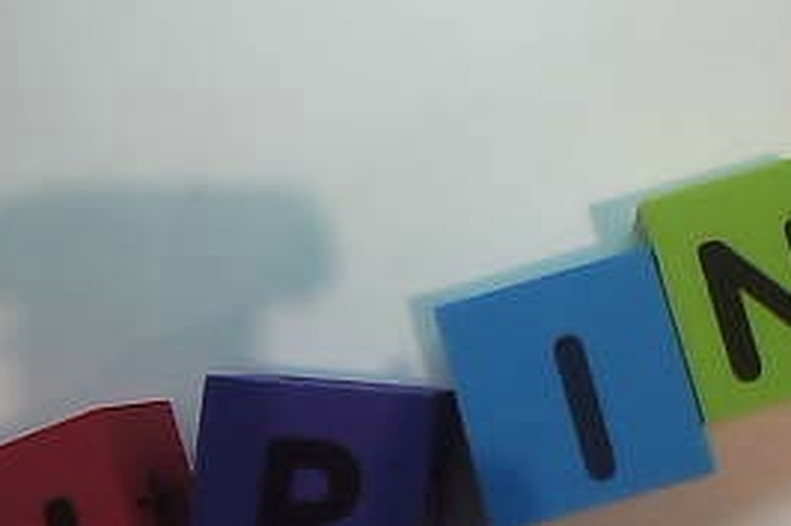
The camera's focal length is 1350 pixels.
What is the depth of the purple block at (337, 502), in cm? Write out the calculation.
Actual size ≈ 5.2 cm
Opposite edges: (195, 488), (437, 513)
Size in pixels = √((437 - 195)² + (513 - 488)²) = 243 px
Depth = focal length × actual size / size in pixels = 1350 × 5.2 / 243 = 28.9 cm
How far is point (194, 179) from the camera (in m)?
0.356
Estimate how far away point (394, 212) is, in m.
0.351
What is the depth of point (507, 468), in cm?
28.7
